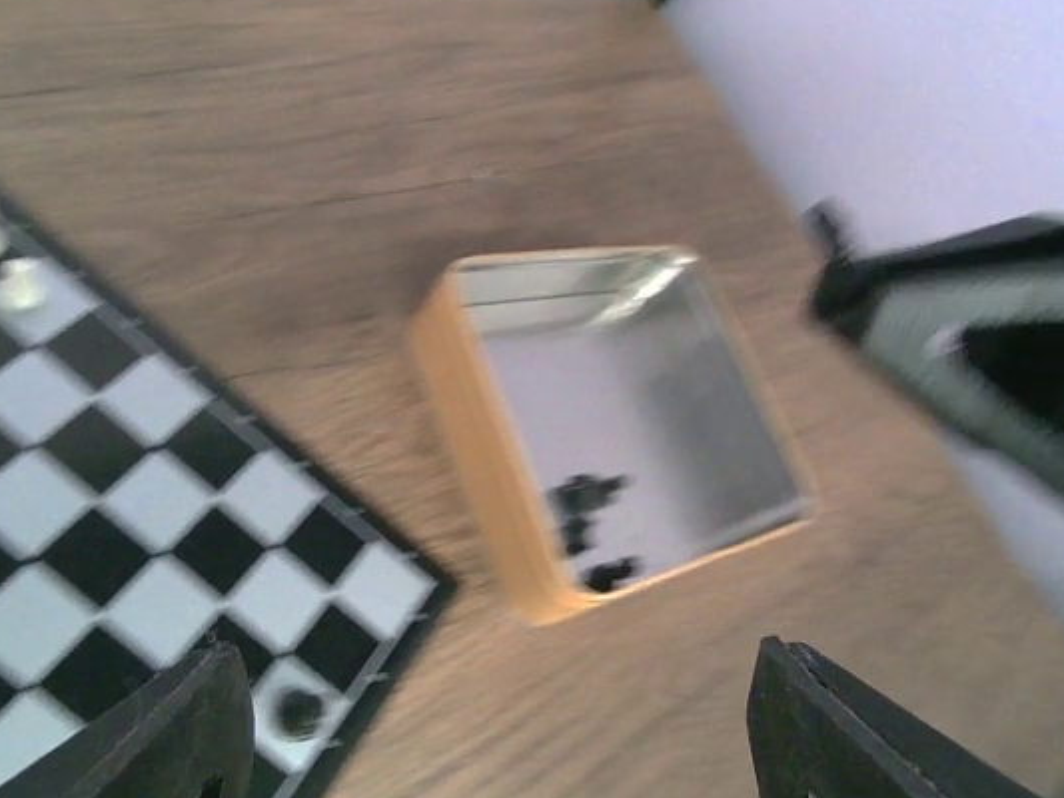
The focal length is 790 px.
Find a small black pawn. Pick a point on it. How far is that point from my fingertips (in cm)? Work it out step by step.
Where the fingertips would meet: at (502, 692), depth ≈ 9.5 cm
Small black pawn: at (300, 711), depth ≈ 30.2 cm
Ahead = object depth − fingertip depth = 30.2 − 9.5 = 20.7 cm
Right of the fingertips ≈ -7.7 cm
Down from the fingertips ≈ 8.3 cm
Total distance = √(ahead² + right² + down²) = √(20.7² + (-7.7)² + 8.3²) = 23.6 cm
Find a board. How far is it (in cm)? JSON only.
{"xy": [78, 511], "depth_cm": 30.1}
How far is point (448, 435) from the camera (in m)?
0.41
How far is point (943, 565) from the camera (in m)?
0.56
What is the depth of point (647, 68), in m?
0.67
